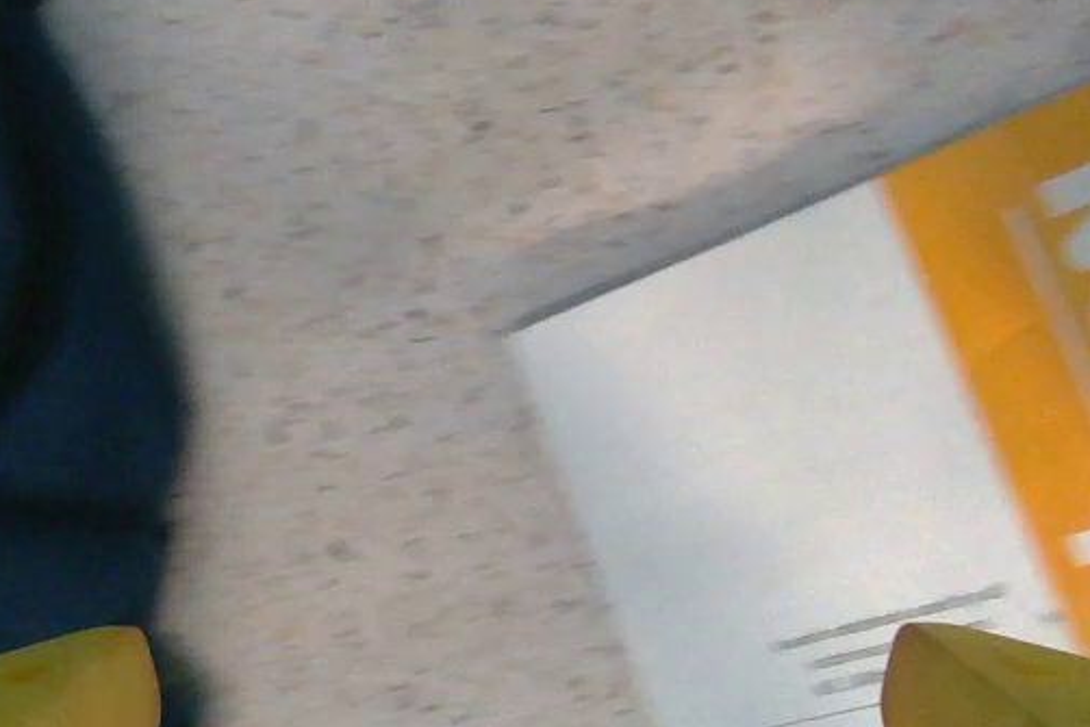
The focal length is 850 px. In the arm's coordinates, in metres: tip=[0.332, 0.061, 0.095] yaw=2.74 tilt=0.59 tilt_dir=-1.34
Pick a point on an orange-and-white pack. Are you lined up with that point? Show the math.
Orange-and-white pack: at (828, 521)
Spot straight below the gripper: (670, 529)
Offset right in the image ≈ 0.030 m
Offset up in the image ≈ 0.003 m
Image right, in the arm's axes = (cos(yaw), sin(yaw)) = (cos(2.74), sin(2.74)) = (-0.920, 0.391)
Image up, in the arm's axes = (-sin(yaw), cos(yaw)) = (-0.391, -0.920)
Move = offset right × image right + offset up × image up = 0.030 × (-0.920, 0.391) + 0.003 × (-0.391, -0.920) = (-0.029, 0.009) m
New position = tip + move = (0.332, 0.061) + (-0.029, 0.009) = (0.303, 0.070) m
Length of the move = √((-0.029)² + 0.009²) = 0.030 m
Lined up (within 0.02 m)? 0.030 ≥ 0.02, so no
